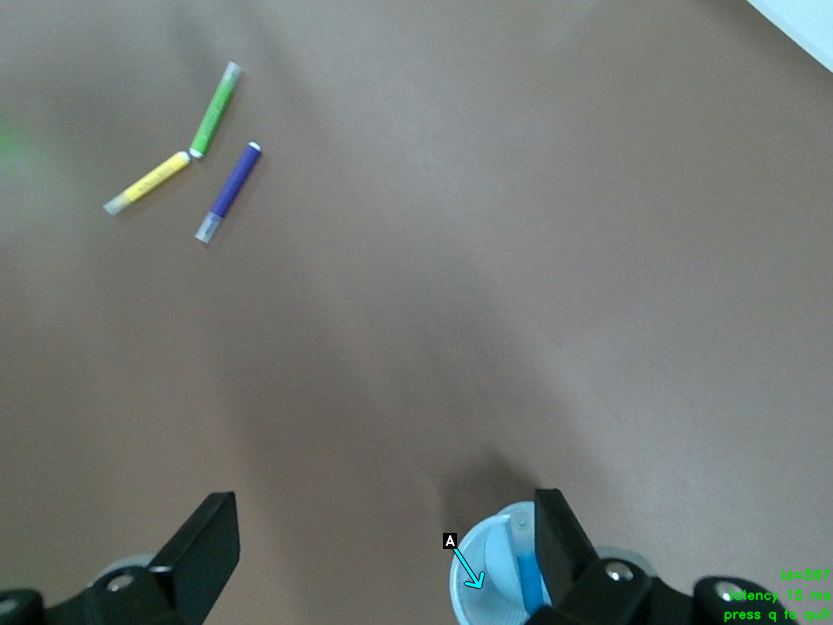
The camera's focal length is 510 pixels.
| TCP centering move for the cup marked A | Right: 5.7 cm, down: 16.3 cm |
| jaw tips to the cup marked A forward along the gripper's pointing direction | 18.6 cm |
